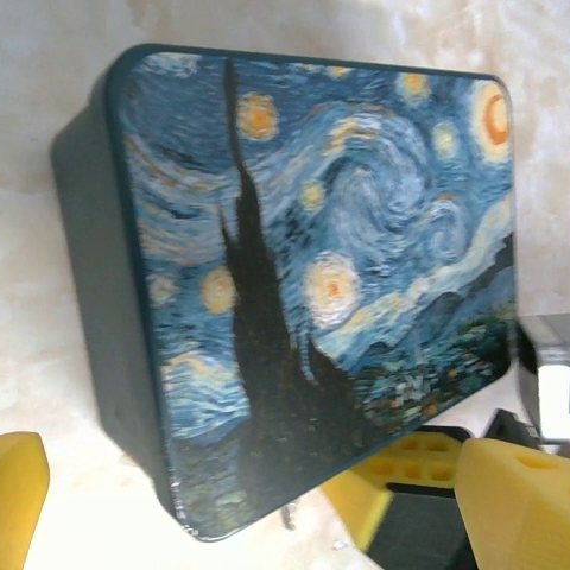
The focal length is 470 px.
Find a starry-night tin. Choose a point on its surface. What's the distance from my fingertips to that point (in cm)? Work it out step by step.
Where the fingertips would meet: pixel (252, 459), depth ≈ 9.4 cm
Starry-night tin: pixel (289, 226), depth ≈ 13.3 cm
Ahead = object depth - fingertip depth = 13.3 - 9.4 = 3.9 cm
Right of the fingertips ≈ 1.1 cm
Down from the fingertips ≈ -5.2 cm
Distance = √(ahead² + right² + down²) = √(3.9² + 1.1² + (-5.2)²) = 6.6 cm
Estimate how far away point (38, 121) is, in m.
0.16
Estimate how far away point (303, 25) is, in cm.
22.6
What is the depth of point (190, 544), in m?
0.21
